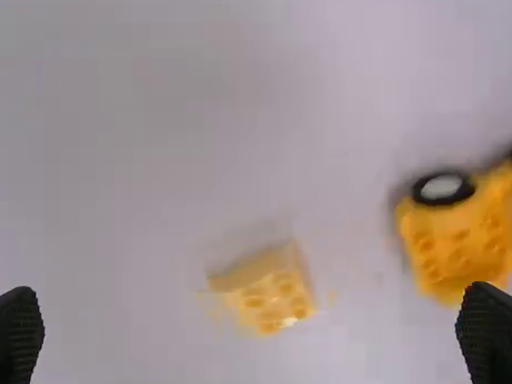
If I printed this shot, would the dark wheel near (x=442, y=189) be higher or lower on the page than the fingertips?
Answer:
In the shot, the dark wheel near (x=442, y=189) appears higher than the fingertips.
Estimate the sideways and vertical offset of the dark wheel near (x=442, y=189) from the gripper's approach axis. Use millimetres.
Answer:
To center the dark wheel near (x=442, y=189) on the tool axis, the gripper moves 88 millimetres to the right and 30 millimetres down.
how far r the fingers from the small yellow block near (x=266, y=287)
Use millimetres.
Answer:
I'd put it at 115 millimetres.
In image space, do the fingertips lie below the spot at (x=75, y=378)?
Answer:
No.
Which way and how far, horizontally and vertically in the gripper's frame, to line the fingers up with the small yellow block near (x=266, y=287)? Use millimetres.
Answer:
The alignment correction needed for the small yellow block near (x=266, y=287) in the gripper's frame is 7 millimetres to the right and 76 millimetres down.
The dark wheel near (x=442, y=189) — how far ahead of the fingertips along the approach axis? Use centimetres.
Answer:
Approximately 10.0 centimetres.
